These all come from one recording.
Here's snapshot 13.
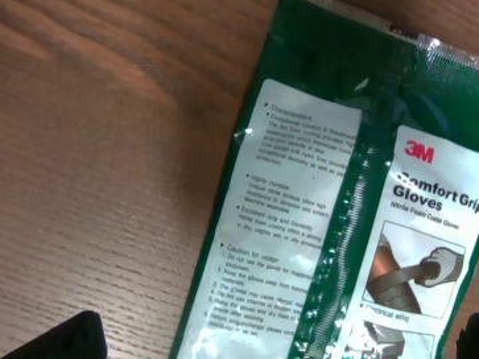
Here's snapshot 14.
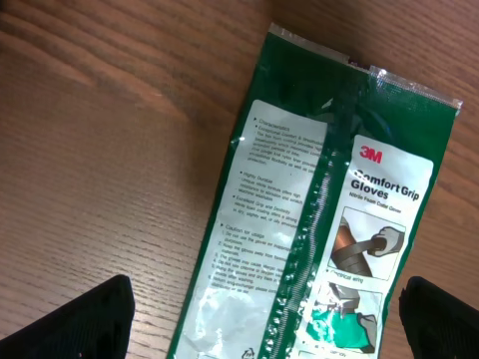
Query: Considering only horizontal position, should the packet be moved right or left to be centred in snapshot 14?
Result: Left.
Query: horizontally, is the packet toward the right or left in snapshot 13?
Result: Right.
